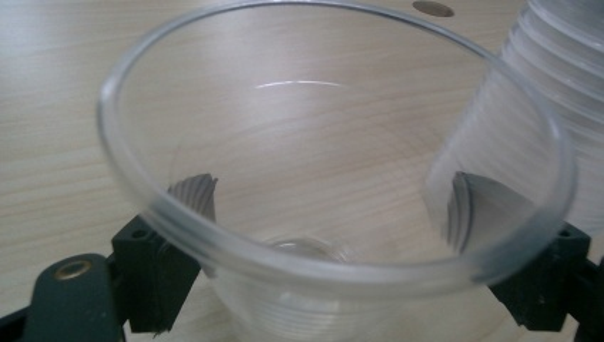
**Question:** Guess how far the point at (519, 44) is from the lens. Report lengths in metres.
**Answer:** 0.100 m

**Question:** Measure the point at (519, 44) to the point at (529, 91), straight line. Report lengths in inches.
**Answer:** 0.6 in

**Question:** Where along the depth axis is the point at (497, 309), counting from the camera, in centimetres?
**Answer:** 12.3 cm

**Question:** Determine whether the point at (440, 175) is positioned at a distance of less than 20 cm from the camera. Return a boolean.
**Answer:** True

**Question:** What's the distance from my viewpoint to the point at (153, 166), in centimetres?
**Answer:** 15.0 cm

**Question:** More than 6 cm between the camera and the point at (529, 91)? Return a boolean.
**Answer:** True

